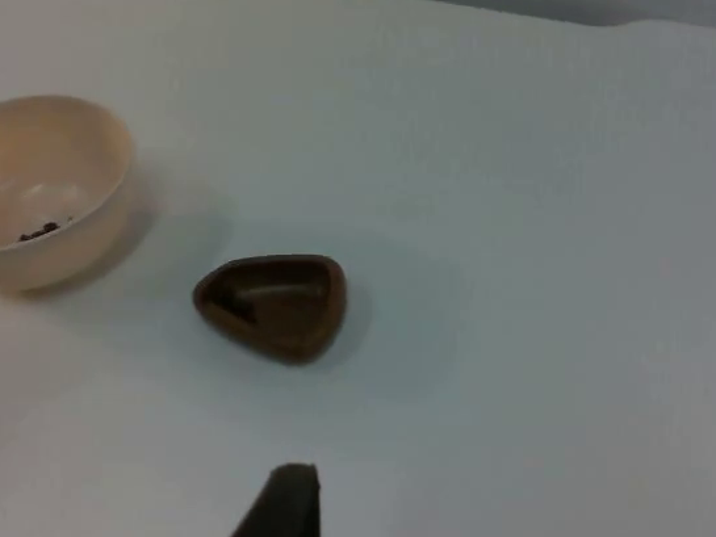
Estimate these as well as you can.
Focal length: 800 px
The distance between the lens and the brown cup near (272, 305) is 500 millimetres.
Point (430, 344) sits 479 millimetres from the camera.
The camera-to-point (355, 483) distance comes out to 418 millimetres.
